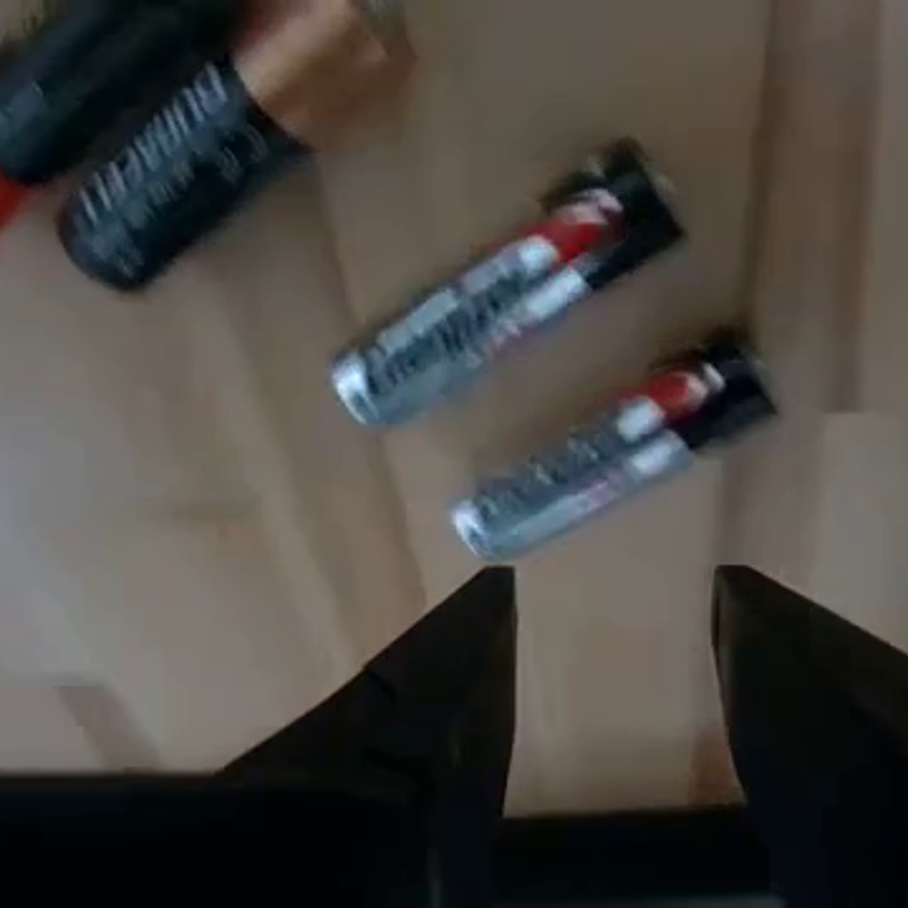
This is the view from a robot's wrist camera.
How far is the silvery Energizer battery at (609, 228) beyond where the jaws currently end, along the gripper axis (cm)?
Close to 0.9 centimetres.

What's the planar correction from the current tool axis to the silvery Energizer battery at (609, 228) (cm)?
Move the gripper 0.1 centimetres left and 4.8 centimetres up.

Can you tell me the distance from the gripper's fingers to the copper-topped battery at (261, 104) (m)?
0.075 metres, roughly.

